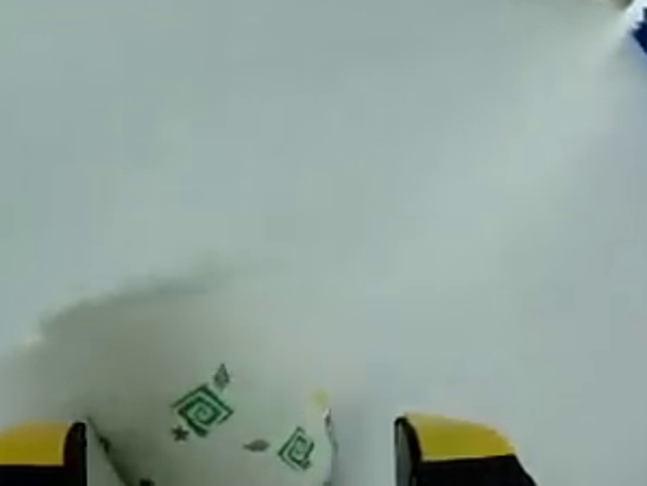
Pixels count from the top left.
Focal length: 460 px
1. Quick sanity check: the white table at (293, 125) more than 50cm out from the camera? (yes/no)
No.
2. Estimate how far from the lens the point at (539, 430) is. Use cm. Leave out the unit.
20
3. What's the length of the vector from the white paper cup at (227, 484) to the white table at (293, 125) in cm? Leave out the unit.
16
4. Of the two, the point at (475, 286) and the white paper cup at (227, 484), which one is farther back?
point at (475, 286)
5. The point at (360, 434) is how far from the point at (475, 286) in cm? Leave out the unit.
9
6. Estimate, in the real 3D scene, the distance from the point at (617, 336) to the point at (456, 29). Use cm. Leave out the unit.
23
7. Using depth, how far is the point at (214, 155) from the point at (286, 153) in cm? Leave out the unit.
3
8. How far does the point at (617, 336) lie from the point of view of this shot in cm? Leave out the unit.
25
